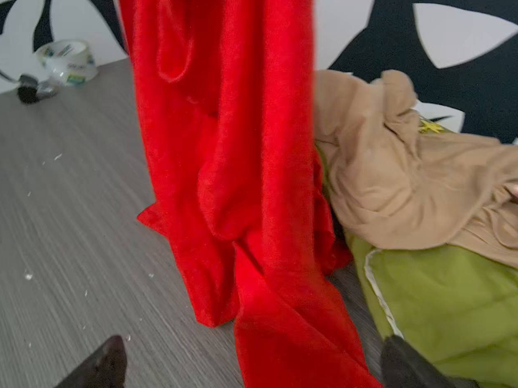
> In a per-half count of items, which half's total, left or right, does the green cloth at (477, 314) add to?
right
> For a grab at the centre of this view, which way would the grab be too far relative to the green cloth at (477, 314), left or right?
left
